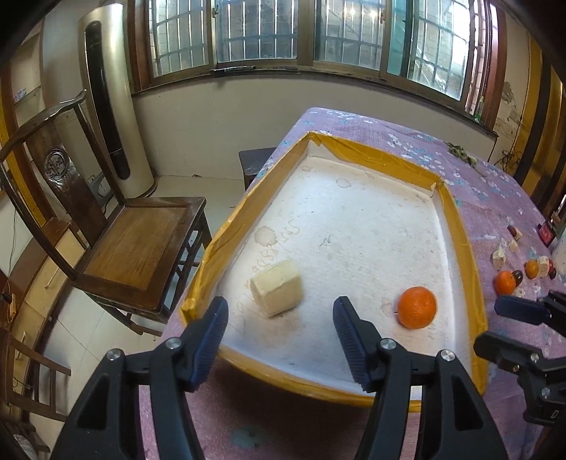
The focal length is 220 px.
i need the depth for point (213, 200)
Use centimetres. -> 147.4 centimetres.
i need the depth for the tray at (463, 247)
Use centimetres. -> 17.3 centimetres.
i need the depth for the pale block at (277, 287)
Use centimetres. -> 13.8 centimetres.
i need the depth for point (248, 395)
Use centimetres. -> 11.7 centimetres.
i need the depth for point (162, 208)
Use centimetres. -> 67.7 centimetres.
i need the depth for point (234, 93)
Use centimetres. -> 111.7 centimetres.
